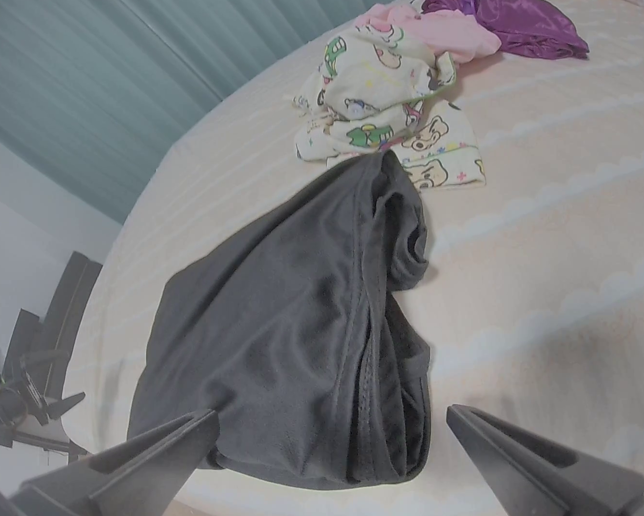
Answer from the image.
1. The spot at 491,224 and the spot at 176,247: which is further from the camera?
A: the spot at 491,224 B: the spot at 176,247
B: the spot at 176,247
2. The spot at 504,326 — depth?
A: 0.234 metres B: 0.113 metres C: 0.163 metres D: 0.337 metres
B: 0.113 metres
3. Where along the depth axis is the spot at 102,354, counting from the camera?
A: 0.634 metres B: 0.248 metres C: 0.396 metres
C: 0.396 metres
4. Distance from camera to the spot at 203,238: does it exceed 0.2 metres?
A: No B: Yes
B: Yes
